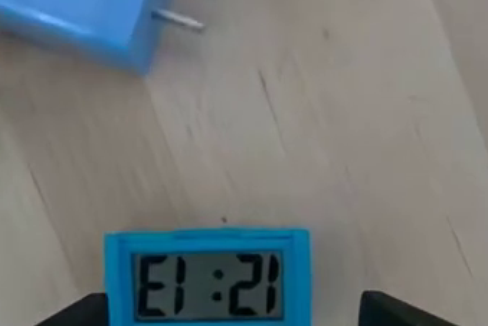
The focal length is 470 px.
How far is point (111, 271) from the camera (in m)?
0.144
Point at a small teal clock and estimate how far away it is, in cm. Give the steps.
Pixel: (210, 286)
Opposite edges: (105, 288), (310, 284)
Span in the image = √((310 − 105)² + (288 − 284)²) = 205 px
Physical span ≈ 6.2 cm
Distance from the camera = focal length × physical span / span in the image = 470 × 6.2 / 205 = 14.2 cm
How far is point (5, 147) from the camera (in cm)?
15.8
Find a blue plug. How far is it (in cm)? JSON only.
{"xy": [84, 7], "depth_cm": 12.7}
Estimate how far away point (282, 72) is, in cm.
15.0
